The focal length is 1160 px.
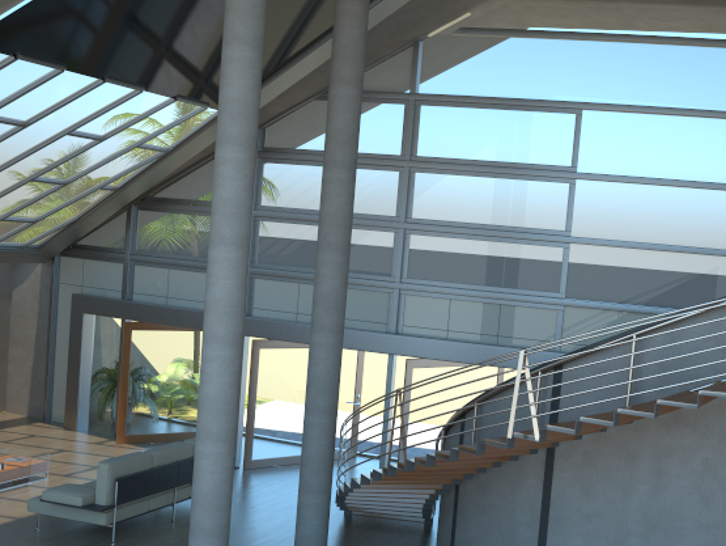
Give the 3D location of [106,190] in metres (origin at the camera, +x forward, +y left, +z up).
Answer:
(18.22, 3.88, 1.24)

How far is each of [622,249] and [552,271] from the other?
102 cm

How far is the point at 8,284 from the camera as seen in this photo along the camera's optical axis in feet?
68.8

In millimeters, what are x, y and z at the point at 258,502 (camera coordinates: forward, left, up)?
(15585, 1397, -3068)

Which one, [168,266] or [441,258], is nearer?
[441,258]

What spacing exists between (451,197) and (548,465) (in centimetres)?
605

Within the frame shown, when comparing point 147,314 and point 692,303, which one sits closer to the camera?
point 692,303

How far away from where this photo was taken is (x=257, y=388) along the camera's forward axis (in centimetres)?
1762

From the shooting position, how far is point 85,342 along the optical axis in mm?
19740

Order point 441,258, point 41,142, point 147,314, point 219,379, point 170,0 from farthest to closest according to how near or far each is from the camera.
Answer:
point 147,314 → point 441,258 → point 41,142 → point 170,0 → point 219,379

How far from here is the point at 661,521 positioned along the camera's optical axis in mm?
10713

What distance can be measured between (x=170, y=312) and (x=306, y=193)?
2962 mm

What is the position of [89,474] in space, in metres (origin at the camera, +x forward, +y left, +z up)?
(16.58, 3.82, -2.84)

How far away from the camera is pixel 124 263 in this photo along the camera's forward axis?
63.8 ft

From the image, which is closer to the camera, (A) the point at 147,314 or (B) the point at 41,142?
(B) the point at 41,142

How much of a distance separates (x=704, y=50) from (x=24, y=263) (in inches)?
477

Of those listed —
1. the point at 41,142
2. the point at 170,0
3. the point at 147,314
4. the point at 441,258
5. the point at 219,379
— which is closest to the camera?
the point at 219,379

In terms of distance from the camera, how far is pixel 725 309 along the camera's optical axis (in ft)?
34.3

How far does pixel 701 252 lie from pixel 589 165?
6.47 ft

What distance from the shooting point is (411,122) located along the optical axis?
16956mm

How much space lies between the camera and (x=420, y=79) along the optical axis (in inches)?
668

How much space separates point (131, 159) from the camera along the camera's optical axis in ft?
56.6

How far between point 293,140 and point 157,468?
6.01 m
